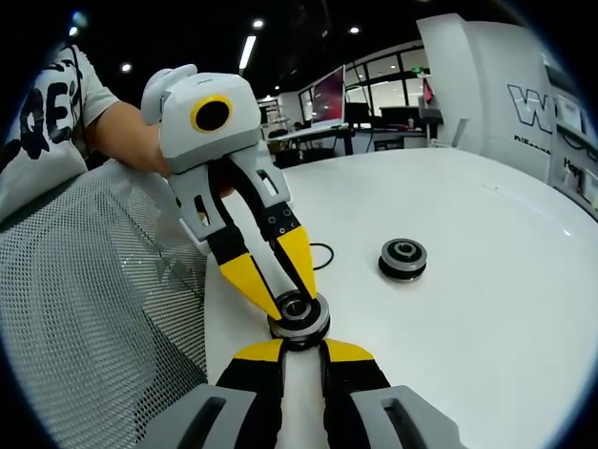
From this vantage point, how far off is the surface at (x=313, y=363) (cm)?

10 cm from the camera.

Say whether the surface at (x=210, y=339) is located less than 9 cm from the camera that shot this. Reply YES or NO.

NO

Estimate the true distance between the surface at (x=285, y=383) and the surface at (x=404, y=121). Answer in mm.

~3040 mm

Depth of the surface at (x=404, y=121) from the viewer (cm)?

The camera is 227 cm from the surface at (x=404, y=121).

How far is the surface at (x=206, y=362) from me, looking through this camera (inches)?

4 in from the camera.

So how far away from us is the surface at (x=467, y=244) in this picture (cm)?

Somewhere near 17 cm.

